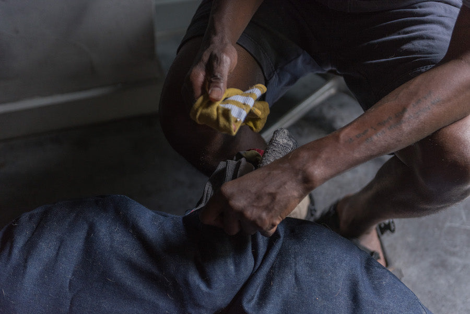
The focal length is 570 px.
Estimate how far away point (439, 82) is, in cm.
90.6
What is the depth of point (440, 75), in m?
0.91
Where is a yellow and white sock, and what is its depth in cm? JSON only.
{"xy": [233, 110], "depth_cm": 90.3}
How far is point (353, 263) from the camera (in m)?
0.92
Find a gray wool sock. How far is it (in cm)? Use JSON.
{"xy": [279, 146], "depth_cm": 97.3}
